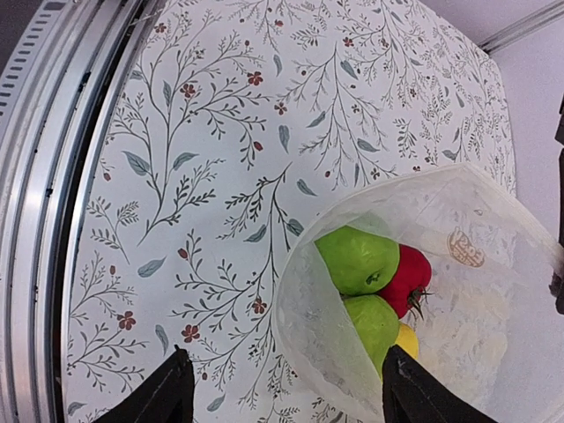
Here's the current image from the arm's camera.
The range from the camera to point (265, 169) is 30.9 cm.
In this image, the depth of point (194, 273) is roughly 27.1 cm.
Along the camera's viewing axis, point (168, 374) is 7.3 cm out.
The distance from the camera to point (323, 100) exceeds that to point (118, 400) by 12.0 cm.
